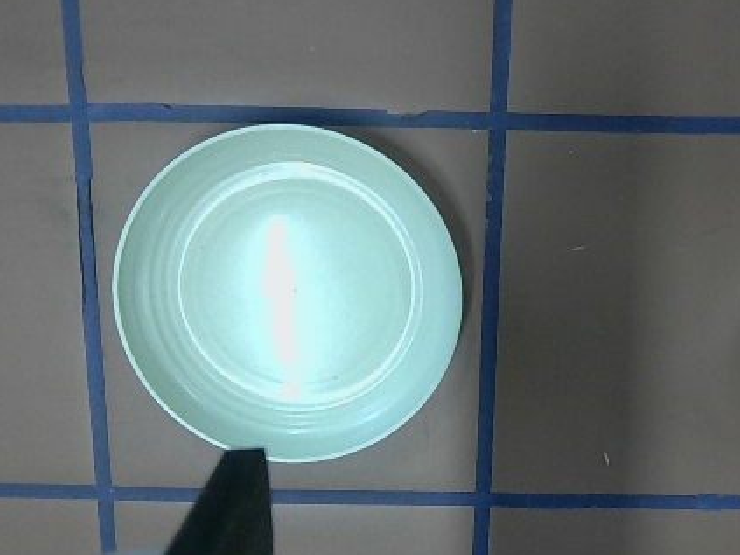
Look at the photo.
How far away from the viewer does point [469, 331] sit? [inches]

19.3 in.

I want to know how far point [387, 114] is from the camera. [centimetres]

47.5 cm.

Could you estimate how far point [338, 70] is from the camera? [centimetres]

47.3 cm.

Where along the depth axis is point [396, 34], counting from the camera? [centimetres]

46.7 cm.

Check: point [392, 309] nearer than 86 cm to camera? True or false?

True.

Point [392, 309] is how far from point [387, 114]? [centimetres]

11.5 cm.

